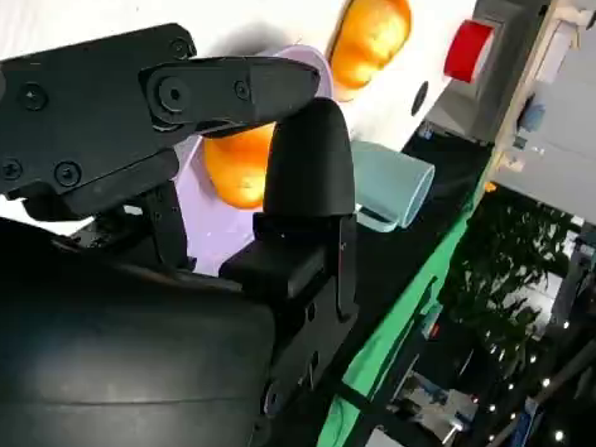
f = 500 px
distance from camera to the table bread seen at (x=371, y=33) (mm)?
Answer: 401 mm
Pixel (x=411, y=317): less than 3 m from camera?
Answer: yes
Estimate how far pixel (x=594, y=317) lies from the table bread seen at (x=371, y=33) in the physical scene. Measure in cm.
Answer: 490.4 cm
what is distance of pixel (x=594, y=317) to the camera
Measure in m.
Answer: 4.472 m
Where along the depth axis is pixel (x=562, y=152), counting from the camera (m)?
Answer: 2.328 m
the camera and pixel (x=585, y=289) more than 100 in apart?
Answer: yes
